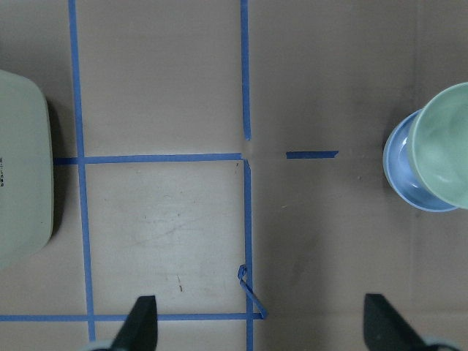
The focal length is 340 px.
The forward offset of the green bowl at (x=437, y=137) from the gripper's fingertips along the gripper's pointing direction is 22.0 cm.
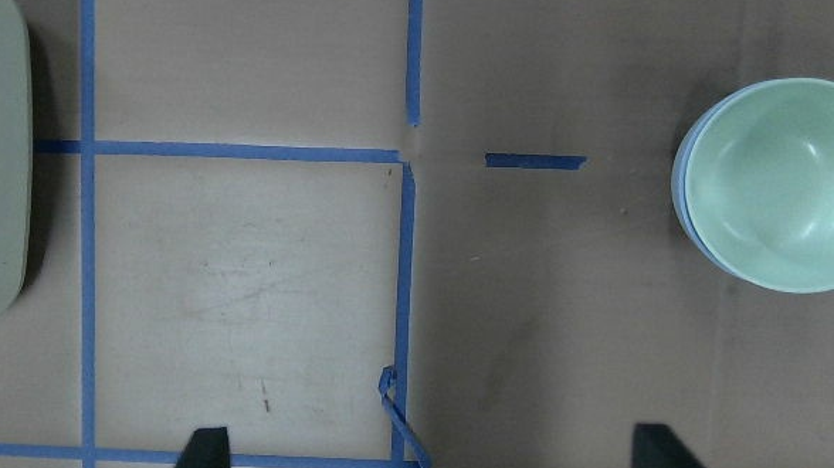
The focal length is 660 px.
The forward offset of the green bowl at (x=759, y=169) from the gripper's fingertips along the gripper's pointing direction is 31.8 cm.
